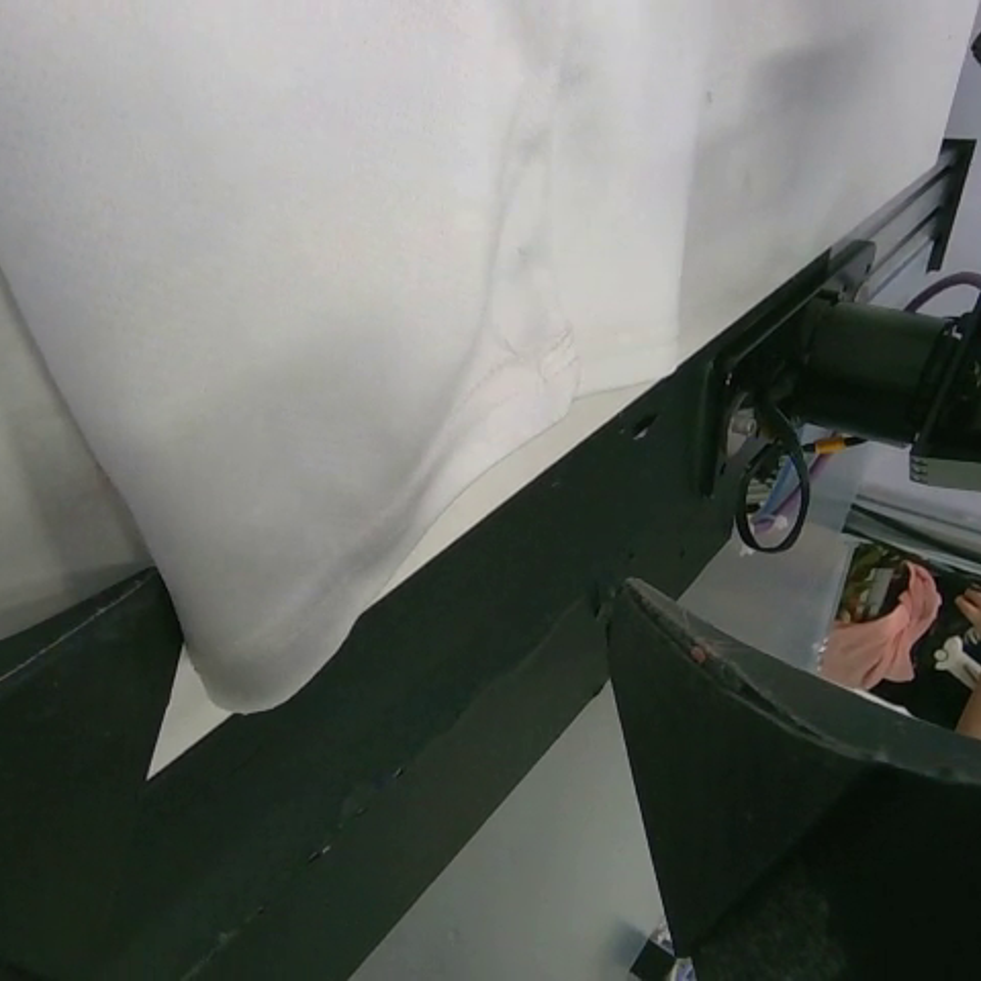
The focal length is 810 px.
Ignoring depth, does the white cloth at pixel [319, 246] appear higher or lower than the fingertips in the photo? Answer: higher
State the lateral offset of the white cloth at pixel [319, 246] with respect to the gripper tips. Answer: 1.4cm left
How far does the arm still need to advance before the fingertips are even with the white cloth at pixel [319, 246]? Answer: 4.9cm
